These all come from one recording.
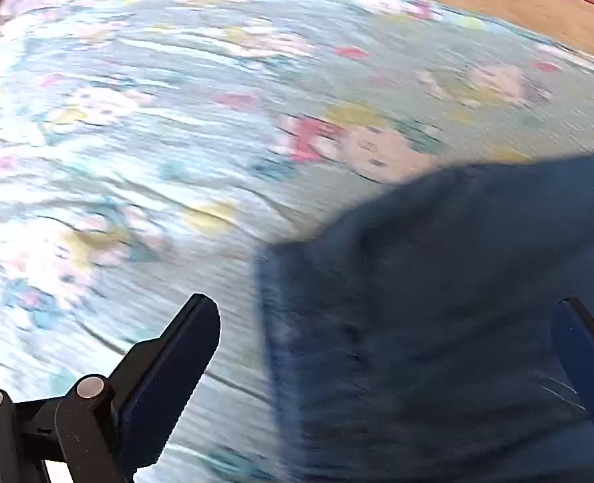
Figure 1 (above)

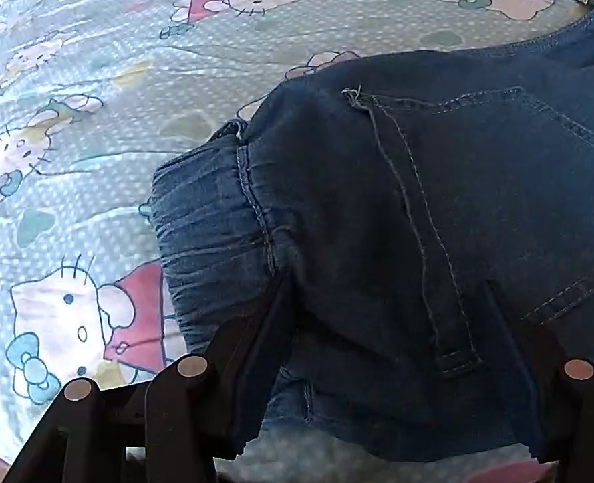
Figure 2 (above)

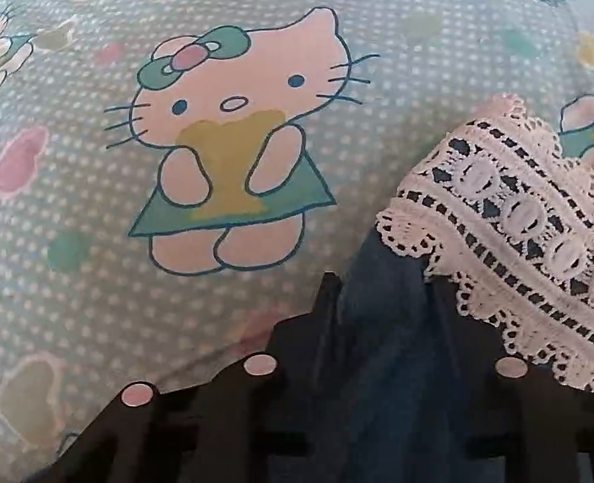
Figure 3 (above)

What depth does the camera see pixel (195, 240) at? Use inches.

5.1 inches.

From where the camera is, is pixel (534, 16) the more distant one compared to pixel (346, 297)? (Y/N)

Y

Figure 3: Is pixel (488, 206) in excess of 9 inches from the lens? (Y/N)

N

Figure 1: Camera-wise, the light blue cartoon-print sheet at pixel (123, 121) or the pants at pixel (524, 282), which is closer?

Should be the pants.

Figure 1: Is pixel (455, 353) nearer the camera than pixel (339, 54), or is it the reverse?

Pixel (455, 353) is nearer the lens.

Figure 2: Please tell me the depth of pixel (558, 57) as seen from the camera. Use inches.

Roughly 6.6 inches from the viewpoint.

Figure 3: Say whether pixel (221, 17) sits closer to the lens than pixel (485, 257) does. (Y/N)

N

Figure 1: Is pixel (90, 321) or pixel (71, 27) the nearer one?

Pixel (90, 321) is closest.

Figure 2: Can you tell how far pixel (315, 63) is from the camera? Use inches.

9.3 inches, roughly.

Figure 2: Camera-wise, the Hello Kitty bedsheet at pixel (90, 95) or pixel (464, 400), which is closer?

That's pixel (464, 400).

